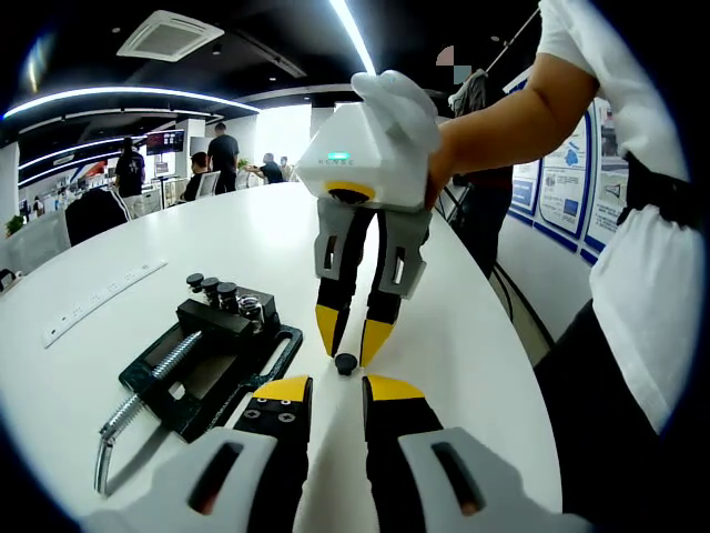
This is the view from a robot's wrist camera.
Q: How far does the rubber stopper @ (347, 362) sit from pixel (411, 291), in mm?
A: Just about 79 millimeters.
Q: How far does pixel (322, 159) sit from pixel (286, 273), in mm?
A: Just about 261 millimeters.
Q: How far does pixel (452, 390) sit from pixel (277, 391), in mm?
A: Just about 158 millimeters.
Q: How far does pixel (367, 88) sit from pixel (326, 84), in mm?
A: Just about 5142 millimeters.
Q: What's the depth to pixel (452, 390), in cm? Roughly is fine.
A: It's about 17 centimeters away.
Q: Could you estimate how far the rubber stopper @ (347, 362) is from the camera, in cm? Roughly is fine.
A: Roughly 19 centimeters from the viewpoint.
